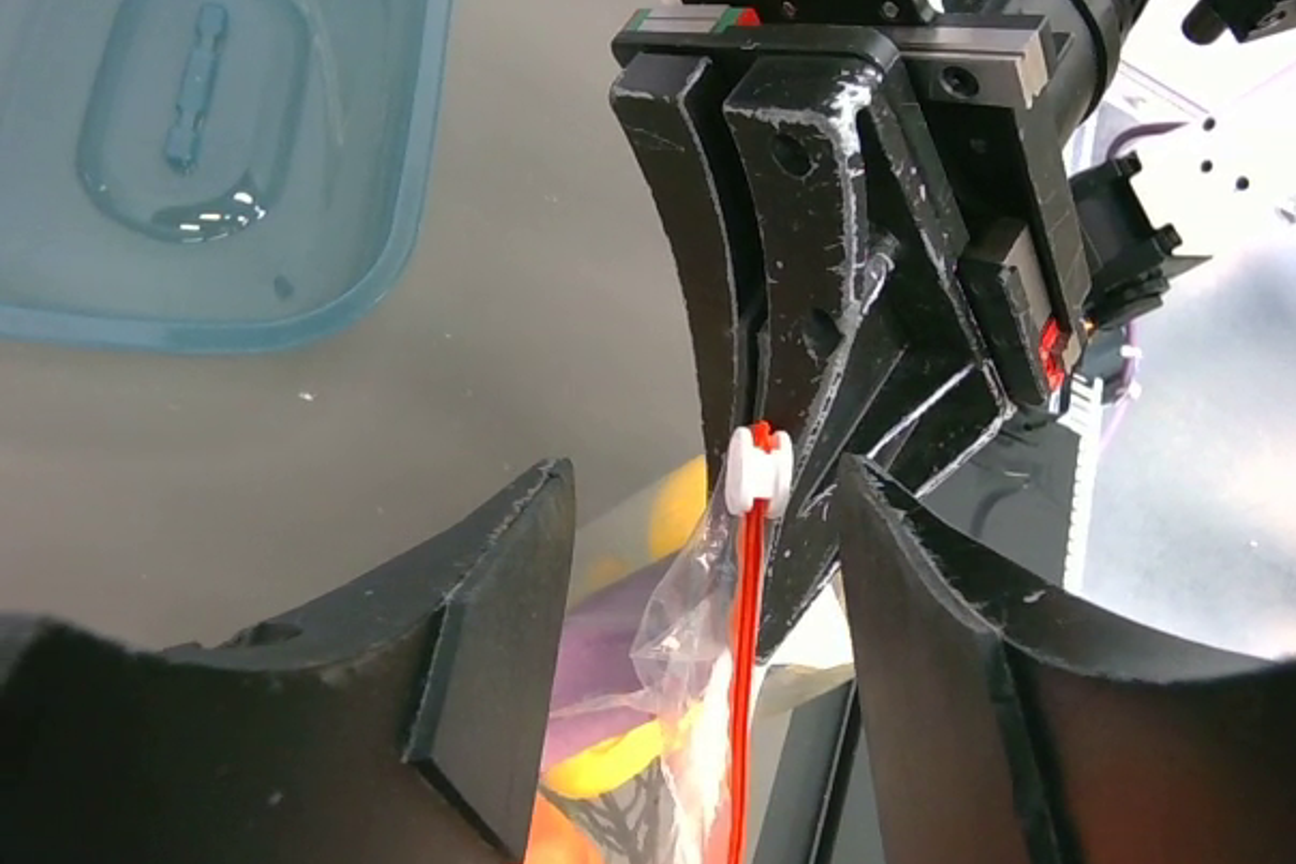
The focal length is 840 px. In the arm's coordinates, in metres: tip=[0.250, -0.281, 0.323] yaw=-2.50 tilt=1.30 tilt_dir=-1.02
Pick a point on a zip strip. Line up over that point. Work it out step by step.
Zip strip: pixel (745, 691)
Going straight down, the gripper lands at: (522, 646)
Gap right in the image ≈ 0.020 m
Gap up in the image ≈ -0.034 m
Image right, in the arm's axes = (cos(yaw), sin(yaw)) = (cos(-2.50), sin(-2.50)) = (-0.801, -0.598)
Image up, in the arm's axes = (-sin(yaw), cos(yaw)) = (0.598, -0.801)
Move = gap right × image right + gap up × image up = 0.020 × (-0.801, -0.598) + (-0.034) × (0.598, -0.801) = (-0.036, 0.015) m
New position = tip + move = (0.250, -0.281) + (-0.036, 0.015) = (0.214, -0.266) m
Length of the move = √((-0.036)² + 0.015²) = 0.039 m
Lined up already (within 0.02 m)? 0.039 ≥ 0.02, so no
